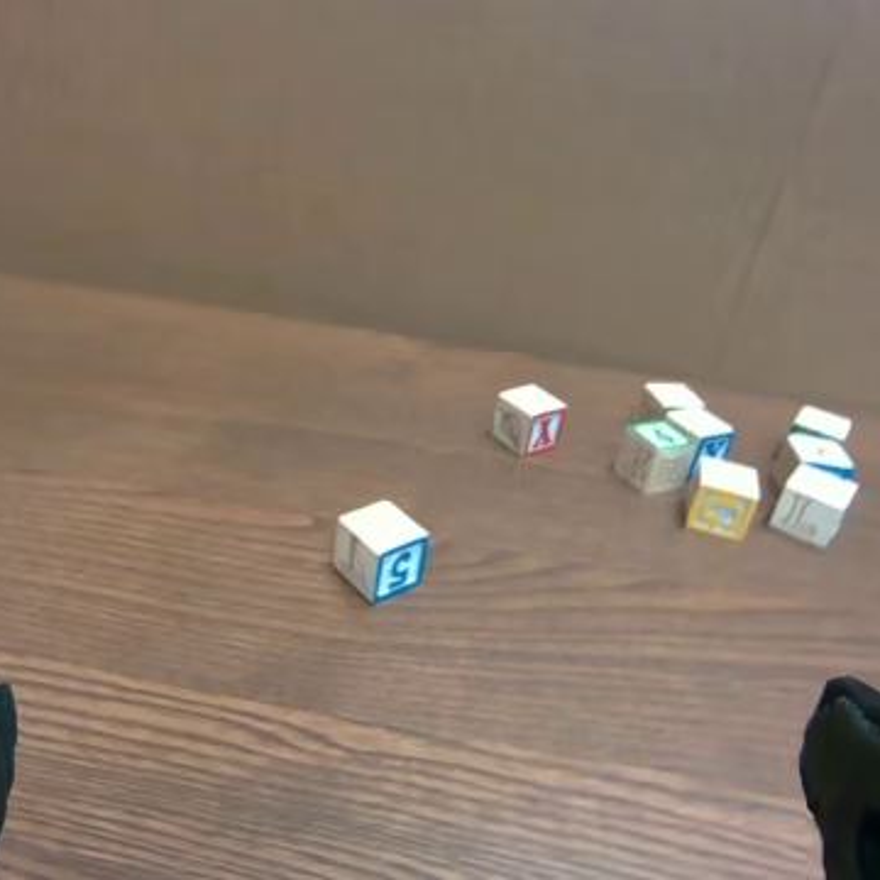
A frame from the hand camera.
In the photo, the smooth butterfly cube at (380,539) appears, relative to the yellow cube at (727,490), more to the left.
Since the yellow cube at (727,490) won't move, the cream cube at (531,414) must go to the right in the image to meet it.
